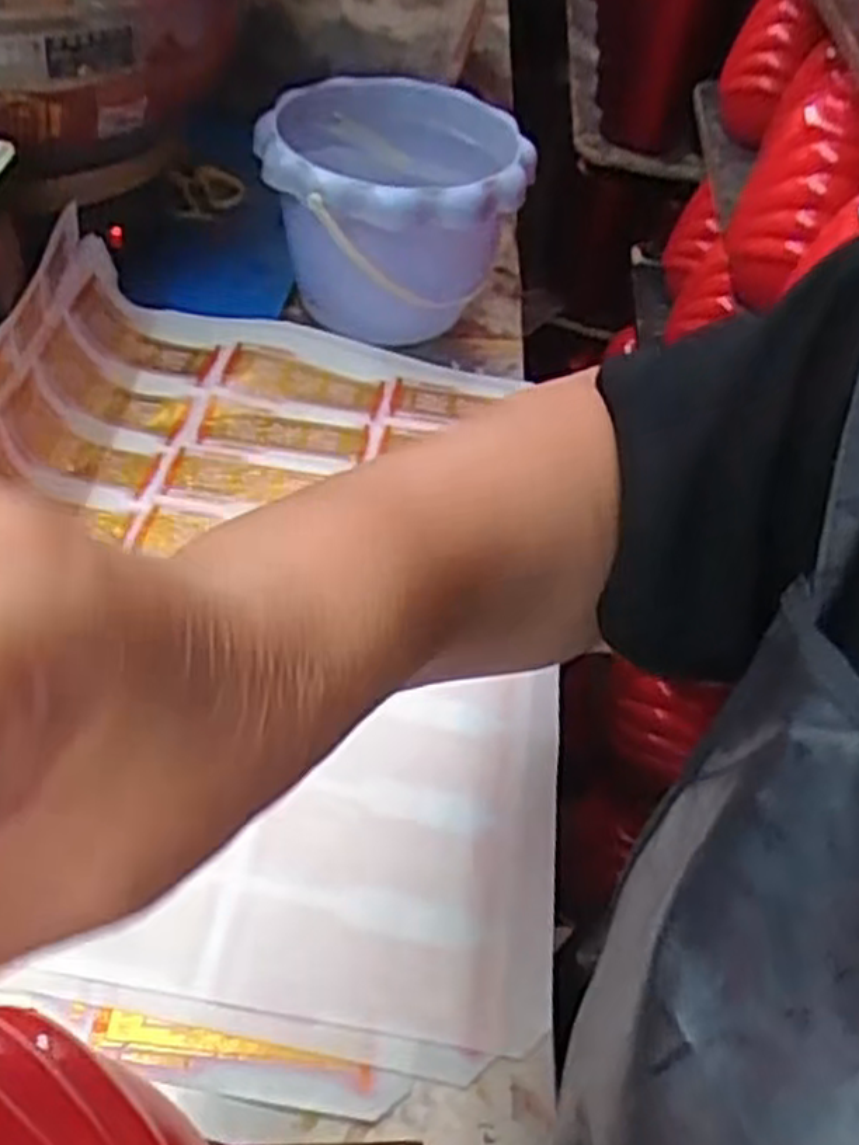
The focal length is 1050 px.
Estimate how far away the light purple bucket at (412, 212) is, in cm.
65.7
